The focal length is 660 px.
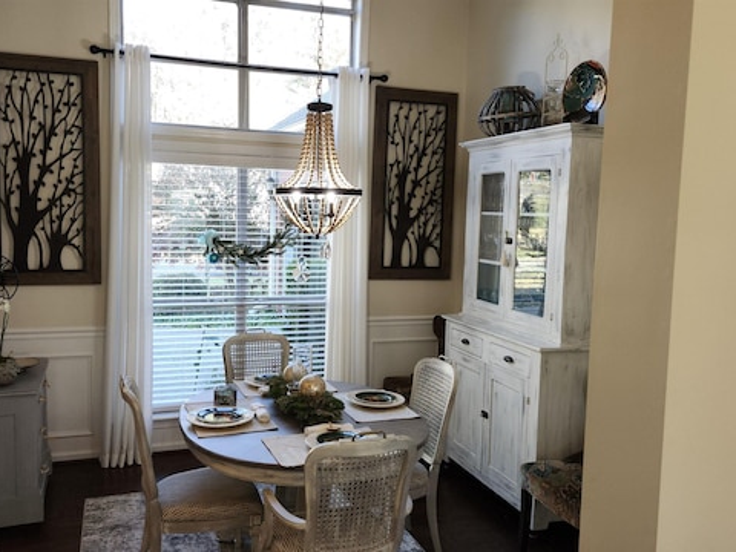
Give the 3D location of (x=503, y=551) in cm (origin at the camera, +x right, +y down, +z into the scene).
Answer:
(71, 145, 348)

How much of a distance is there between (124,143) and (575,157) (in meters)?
2.82

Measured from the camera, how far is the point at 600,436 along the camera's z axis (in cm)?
120

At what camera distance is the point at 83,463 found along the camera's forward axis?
4462mm

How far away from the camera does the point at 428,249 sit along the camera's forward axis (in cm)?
524

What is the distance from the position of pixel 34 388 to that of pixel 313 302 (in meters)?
2.10

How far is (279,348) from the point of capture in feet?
13.6

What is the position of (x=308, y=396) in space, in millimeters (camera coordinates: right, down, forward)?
(-280, 570, 3121)

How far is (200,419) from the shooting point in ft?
9.76

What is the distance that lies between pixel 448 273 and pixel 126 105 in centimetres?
268

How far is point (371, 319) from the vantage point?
16.9 ft

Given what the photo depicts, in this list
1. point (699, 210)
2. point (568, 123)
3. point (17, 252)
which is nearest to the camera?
point (699, 210)

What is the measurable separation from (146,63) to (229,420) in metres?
2.58

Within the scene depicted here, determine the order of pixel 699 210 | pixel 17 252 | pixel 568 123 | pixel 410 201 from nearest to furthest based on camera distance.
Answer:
pixel 699 210, pixel 568 123, pixel 17 252, pixel 410 201

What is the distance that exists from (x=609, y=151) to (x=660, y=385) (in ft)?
1.36

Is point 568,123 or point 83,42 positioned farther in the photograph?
point 83,42

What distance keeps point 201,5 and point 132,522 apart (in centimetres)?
343

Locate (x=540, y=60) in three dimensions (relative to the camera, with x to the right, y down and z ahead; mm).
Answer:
(1120, -1399, 4301)

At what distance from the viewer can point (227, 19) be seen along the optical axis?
4.71 m

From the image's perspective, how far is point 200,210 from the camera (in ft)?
15.3

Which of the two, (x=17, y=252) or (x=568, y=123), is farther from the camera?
(x=17, y=252)

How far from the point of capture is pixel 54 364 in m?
4.40

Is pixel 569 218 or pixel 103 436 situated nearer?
pixel 569 218
